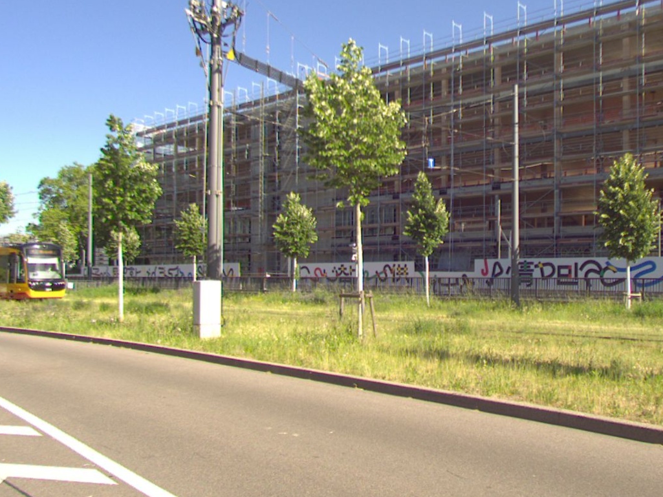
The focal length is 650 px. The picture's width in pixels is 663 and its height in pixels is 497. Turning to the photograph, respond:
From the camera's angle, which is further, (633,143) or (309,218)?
(633,143)

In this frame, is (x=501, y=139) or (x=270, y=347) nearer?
(x=270, y=347)

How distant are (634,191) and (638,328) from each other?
766cm

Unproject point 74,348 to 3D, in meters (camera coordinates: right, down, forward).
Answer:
(-5.28, 2.04, 14.26)

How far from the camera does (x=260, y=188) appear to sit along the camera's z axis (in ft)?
241

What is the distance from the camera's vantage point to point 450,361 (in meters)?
9.65

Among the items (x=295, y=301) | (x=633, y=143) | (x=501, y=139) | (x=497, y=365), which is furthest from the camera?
(x=501, y=139)

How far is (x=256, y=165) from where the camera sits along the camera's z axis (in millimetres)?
74297

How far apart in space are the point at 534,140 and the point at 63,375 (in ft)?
147

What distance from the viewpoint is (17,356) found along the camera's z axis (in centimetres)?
1305

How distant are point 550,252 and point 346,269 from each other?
1892 cm

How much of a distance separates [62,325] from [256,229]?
53.7 metres

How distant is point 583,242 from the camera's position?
43924 millimetres

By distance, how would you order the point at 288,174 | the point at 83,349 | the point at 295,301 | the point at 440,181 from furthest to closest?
the point at 288,174 → the point at 440,181 → the point at 295,301 → the point at 83,349

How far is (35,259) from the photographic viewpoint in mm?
39708

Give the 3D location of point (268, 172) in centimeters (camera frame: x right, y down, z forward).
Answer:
(-674, -820, 7310)

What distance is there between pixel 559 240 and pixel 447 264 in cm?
934

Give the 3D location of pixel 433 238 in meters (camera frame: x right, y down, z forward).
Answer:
(5.01, -0.45, 31.00)

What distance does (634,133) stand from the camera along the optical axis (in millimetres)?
44685

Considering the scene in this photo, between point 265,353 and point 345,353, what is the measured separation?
4.70ft

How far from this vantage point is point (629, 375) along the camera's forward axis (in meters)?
8.51

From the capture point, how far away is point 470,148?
53.1 m

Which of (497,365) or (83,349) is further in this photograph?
(83,349)
